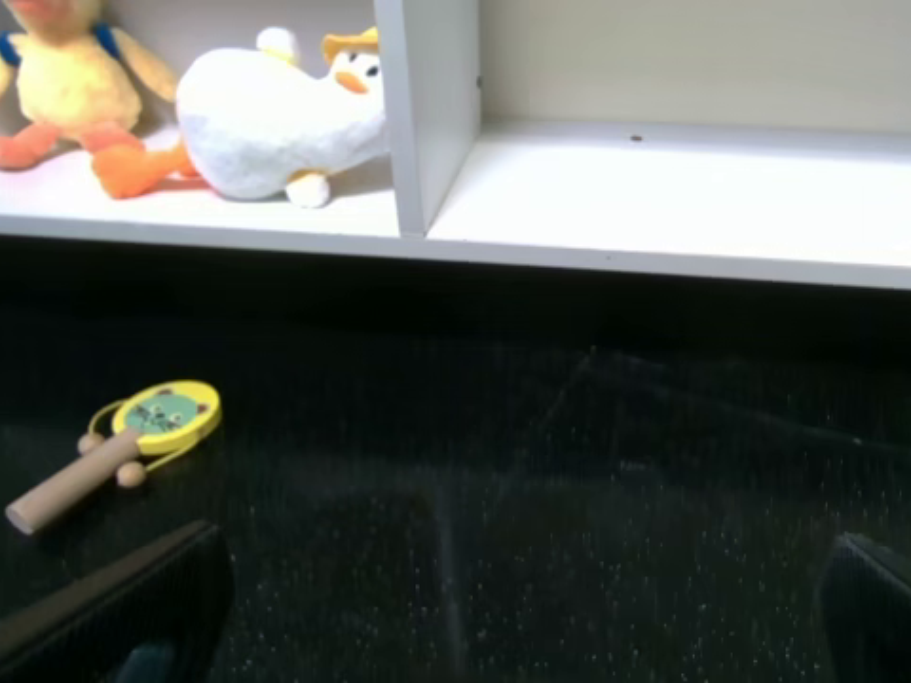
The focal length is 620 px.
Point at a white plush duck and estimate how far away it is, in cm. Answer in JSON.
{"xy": [283, 129], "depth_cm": 30.8}
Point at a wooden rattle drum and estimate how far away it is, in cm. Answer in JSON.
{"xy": [164, 420], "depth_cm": 31.5}
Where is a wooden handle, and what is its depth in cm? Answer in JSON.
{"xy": [50, 499], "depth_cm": 27.0}
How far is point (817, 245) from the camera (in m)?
0.306
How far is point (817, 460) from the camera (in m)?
0.313
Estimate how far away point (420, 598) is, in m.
0.251
